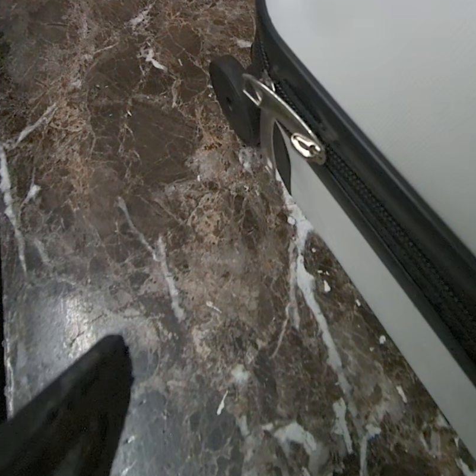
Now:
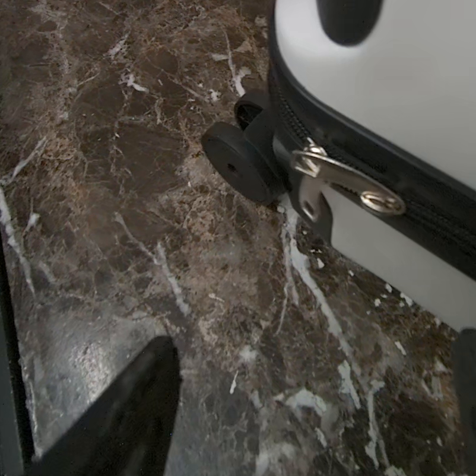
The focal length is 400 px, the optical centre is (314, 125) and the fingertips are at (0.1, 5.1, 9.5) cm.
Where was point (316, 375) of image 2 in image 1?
[309, 410]
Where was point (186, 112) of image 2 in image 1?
[203, 99]
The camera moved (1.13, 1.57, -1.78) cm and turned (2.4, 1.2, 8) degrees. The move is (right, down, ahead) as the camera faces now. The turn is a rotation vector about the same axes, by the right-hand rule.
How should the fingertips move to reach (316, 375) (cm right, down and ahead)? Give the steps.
Match in image 1: (309, 410)
Lens distortion: small
Without the rotation = (309, 410) rotated by (-2.4, -1.2, -8) degrees = (343, 434)
Disparity in y = 434 − 375 = 59 px
Pixels from centre = 434 − 125 = 309 px
Depth = (focal length × move down − pixels from centre × move ahead) ÷ disparity = (400 × 1.57 − 309 × (-1.78)) ÷ 59 = (628 − (-550.02)) ÷ 59 = 1178.02 ÷ 59 = 20.0 cm
Right of the camera ≈ 0.1 cm
Down from the camera ≈ 11.7 cm
From the fingertips = (right, down, depth) − fingertips = (0.1, 11.7, 20.0) − (0.1, 5.1, 9.5) = (0.0, 6.6, 10.5) cm
Would closing now pinch that exact spot? no
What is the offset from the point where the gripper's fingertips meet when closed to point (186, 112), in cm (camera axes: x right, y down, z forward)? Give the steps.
Match in image 1: (203, 99)
Lens distortion: small
Without the rotation = (203, 99) rotated by (-2.4, -1.2, -8) degrees = (193, 132)
Disparity in y = 132 − 112 = 20 px
Pixels from centre = 132 − 125 = 7 px
Depth = (focal length × move down − pixels from centre × move ahead) ÷ disparity = (400 × 1.57 − 7 × (-1.78)) ÷ 20 = (628 − (-12.46)) ÷ 20 = 640.46 ÷ 20 = 32.0 cm
Right of the camera = (x − centre x) × depth ÷ focal length = (186 − 314) × 32.0 ÷ 400 = -10.2 cm
Down from the camera = (y − centre y) × depth ÷ focal length = (112 − 125) × 32.0 ÷ 400 = -1.0 cm
From the fingertips = (right, down, depth) − fingertips = (-10.2, -1.0, 32.0) − (0.1, 5.1, 9.5) = (-10.3, -6.1, 22.5) cm
Would closing now pinch that exact spot? no
